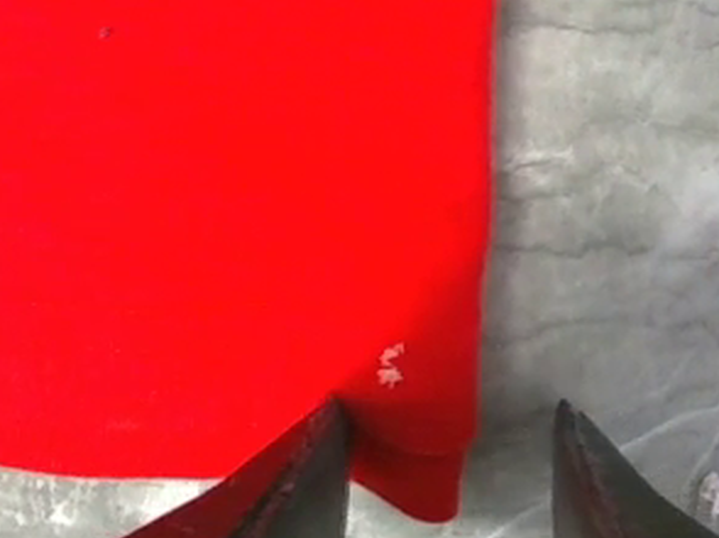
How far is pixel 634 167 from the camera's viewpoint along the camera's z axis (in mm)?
127

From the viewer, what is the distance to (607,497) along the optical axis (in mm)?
101

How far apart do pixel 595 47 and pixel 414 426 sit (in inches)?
2.49

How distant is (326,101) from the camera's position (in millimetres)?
129

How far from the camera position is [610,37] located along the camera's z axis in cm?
12.1

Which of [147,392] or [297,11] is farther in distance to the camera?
[147,392]

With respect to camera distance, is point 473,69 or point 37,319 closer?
point 473,69

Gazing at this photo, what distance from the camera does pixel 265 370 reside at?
0.493 ft

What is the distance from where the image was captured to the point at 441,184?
0.132 meters

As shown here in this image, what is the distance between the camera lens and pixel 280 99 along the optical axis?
0.130 metres

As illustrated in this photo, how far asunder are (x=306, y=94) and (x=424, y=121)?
0.016m

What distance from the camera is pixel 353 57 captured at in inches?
4.94

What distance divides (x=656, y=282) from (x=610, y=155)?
0.066ft

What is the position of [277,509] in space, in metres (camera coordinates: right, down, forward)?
(-0.008, 0.025, 0.102)

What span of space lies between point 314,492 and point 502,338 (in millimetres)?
39

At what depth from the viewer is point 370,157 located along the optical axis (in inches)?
5.17

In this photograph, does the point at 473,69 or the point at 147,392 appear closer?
the point at 473,69

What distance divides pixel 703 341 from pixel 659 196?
0.024m

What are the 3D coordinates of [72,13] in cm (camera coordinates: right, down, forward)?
(-3.7, -3.3, 13.2)

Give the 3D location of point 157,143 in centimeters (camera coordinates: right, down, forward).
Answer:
(-2.7, -1.7, 13.7)
